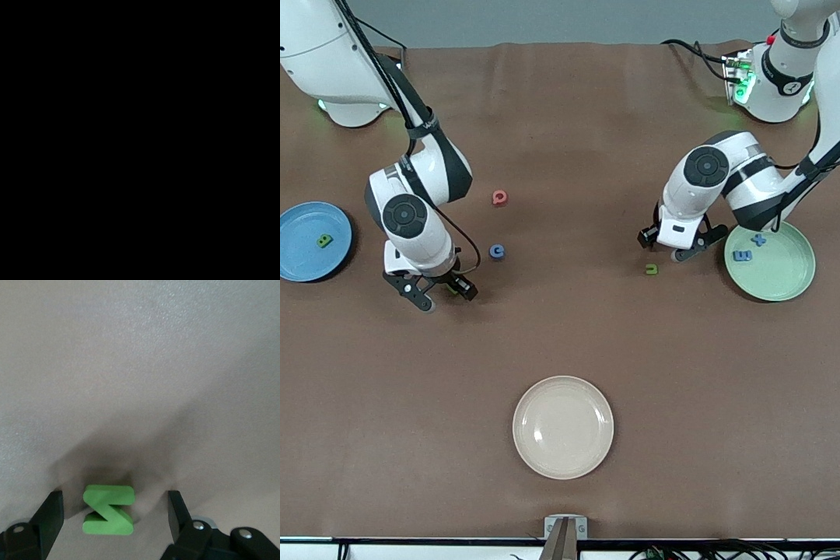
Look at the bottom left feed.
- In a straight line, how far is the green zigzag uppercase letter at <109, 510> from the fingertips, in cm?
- My estimate: 2 cm.
